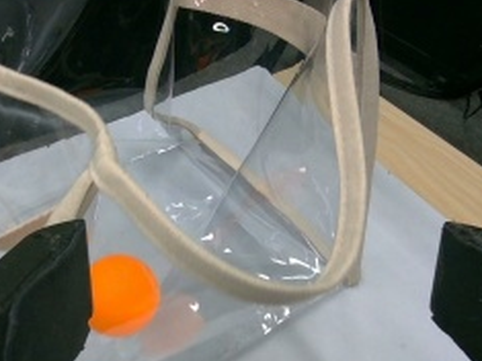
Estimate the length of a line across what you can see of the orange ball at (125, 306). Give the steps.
True size ≈ 3.8 cm
Edges: (125, 255), (125, 335)
Size in pixels = 335 − 255 = 80 px
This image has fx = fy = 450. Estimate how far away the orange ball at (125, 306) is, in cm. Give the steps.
Distance = focal length × true size ÷ size in pixels = 450 × 3.8 ÷ 80 = 21.4 cm
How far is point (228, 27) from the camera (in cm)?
33.6
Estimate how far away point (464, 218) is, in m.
0.386
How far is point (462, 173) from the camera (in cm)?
42.1
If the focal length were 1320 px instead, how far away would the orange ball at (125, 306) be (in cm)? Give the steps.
Distance = focal length × true size ÷ size in pixels = 1320 × 3.8 ÷ 80 = 62.7 cm
